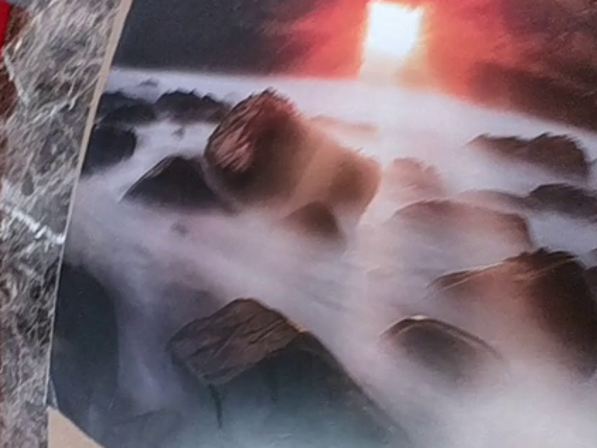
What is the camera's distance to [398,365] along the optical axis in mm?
155

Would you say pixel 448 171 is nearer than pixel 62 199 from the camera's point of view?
Yes

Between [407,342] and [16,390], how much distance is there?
0.26 m

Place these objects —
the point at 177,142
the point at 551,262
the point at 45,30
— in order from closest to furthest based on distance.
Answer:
the point at 551,262 → the point at 177,142 → the point at 45,30

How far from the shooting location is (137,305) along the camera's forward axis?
0.693ft

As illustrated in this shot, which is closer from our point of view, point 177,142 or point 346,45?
point 346,45

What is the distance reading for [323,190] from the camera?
17.3 centimetres

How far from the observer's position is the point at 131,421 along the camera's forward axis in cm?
20.9

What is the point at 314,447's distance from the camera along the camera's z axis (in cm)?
16.6

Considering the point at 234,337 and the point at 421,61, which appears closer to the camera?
the point at 421,61

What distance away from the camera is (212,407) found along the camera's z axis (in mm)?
188

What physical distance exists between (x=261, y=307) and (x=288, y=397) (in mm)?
36

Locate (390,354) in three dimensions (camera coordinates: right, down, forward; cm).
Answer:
(3.1, 4.3, 15.6)

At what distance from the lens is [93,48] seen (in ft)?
0.83

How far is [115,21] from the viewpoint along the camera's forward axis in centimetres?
24.0

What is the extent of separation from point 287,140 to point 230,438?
0.12 meters

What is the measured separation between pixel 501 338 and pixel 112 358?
175 mm

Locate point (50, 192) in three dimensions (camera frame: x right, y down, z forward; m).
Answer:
(-0.146, -0.020, 0.259)

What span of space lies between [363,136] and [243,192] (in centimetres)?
5.2

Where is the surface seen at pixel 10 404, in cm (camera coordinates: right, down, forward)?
(-19.7, 11.8, 27.2)

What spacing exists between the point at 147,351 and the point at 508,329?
0.15m

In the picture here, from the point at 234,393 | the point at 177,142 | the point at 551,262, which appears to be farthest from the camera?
the point at 177,142

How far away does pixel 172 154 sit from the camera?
208mm
